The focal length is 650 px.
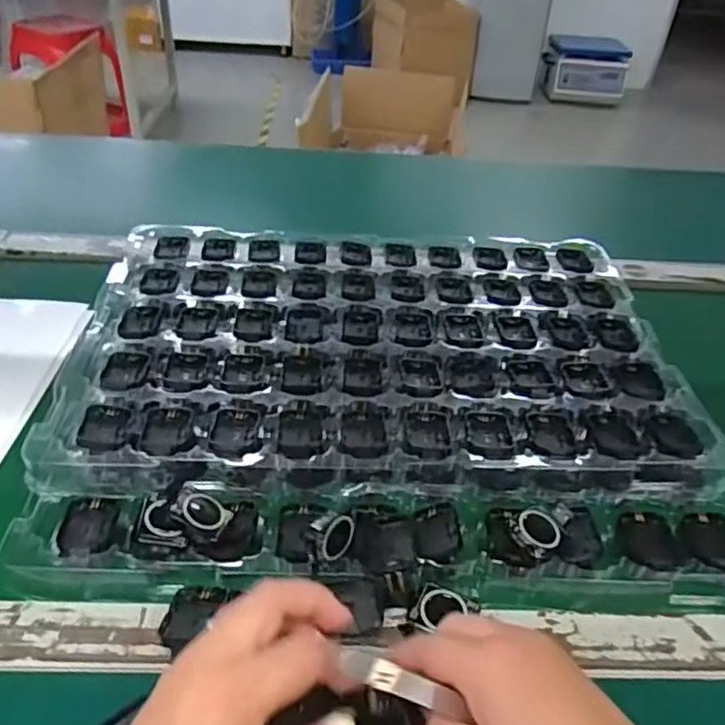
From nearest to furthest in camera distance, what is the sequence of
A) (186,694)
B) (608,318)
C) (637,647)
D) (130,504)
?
(186,694)
(637,647)
(130,504)
(608,318)

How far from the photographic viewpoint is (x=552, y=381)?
0.532 m

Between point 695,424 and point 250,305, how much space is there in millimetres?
382

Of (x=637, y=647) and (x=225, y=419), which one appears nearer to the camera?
(x=637, y=647)

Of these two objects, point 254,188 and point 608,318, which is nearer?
point 608,318

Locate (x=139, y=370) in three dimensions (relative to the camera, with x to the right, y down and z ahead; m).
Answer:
(-0.177, 0.006, 0.514)

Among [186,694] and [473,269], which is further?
[473,269]

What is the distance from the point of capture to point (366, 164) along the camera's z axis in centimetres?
192.8

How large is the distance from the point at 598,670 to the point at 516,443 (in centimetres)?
15.7

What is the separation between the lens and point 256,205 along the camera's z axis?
6.079ft

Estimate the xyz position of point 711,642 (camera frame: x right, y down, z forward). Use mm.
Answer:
(214, 172, 395)

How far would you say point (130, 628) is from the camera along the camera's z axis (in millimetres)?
380

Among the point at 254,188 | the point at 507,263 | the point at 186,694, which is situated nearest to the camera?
the point at 186,694

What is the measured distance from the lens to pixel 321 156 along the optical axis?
1882 mm

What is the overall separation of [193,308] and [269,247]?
130 mm

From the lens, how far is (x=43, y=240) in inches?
28.69

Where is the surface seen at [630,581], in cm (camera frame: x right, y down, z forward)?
(17.6, 14.4, 42.4)

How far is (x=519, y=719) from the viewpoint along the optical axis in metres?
0.238

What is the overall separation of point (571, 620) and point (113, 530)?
0.980 feet

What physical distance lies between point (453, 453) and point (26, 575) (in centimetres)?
28.7

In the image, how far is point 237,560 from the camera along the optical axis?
1.350 feet

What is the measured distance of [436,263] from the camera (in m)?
0.671

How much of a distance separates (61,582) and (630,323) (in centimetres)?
51.8
